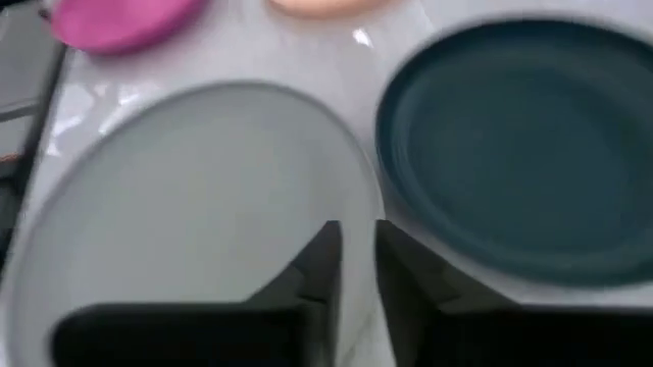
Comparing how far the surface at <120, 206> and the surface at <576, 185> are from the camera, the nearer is the surface at <576, 185>.
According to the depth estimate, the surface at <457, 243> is 0.19 m from the camera.
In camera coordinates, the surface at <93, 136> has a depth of 0.31 m.
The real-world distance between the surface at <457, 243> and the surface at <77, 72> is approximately 0.42 m.
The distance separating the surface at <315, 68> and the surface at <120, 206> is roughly 0.20 m.
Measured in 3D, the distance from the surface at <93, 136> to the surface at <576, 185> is 0.39 m.
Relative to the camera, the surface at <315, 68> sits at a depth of 0.29 m.
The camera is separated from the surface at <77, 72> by 0.36 m.
